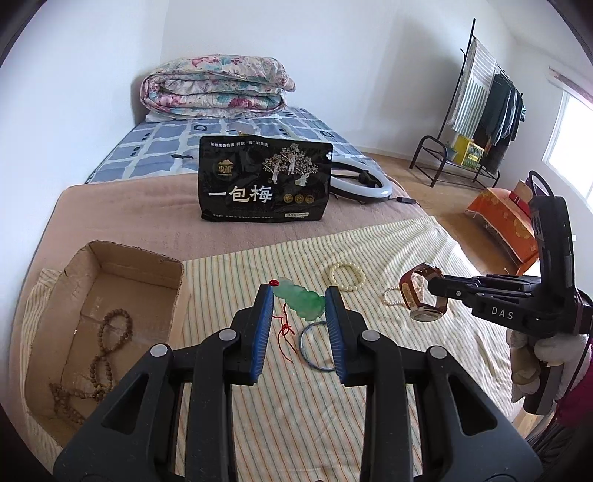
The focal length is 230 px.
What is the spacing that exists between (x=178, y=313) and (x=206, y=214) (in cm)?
22.4

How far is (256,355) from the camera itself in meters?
0.071

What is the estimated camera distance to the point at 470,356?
0.853 feet

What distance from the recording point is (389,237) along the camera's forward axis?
0.456 meters

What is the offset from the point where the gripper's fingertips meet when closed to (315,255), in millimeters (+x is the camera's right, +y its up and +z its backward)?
(31, 0, -248)

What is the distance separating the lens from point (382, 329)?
0.951 feet

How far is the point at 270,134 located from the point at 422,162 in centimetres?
190.1

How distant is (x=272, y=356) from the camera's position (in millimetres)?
240

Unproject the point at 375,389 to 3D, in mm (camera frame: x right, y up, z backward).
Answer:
(23, -47, -54)

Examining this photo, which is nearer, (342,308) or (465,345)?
(342,308)

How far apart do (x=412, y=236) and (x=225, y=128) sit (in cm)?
79.2

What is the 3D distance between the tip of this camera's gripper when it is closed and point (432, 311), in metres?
0.138

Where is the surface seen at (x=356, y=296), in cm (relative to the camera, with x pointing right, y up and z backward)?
(9.0, -9.4, -33.0)

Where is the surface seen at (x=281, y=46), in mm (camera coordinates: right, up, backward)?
(-102, 1243, -1141)

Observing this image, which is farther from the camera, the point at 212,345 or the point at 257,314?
the point at 257,314

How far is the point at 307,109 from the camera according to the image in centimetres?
152.2

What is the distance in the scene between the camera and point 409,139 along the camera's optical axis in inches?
76.83

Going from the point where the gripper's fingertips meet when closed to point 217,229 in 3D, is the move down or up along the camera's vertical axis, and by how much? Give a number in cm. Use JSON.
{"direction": "up", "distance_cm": 4.2}

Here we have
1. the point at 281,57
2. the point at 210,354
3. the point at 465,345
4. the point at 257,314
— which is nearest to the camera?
the point at 210,354

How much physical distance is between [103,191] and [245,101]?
80.2 cm

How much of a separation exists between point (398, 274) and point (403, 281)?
206 millimetres

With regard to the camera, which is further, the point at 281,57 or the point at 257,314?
the point at 281,57

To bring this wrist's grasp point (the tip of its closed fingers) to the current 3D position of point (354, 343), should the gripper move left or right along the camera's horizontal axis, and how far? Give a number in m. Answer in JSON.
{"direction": "right", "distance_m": 0.022}

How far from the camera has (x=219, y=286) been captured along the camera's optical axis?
0.298 meters

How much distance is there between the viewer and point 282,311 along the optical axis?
29.0 cm

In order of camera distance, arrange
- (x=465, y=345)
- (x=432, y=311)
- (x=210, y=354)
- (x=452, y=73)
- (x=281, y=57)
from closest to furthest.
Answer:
1. (x=210, y=354)
2. (x=432, y=311)
3. (x=465, y=345)
4. (x=281, y=57)
5. (x=452, y=73)

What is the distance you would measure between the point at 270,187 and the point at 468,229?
158.4 cm
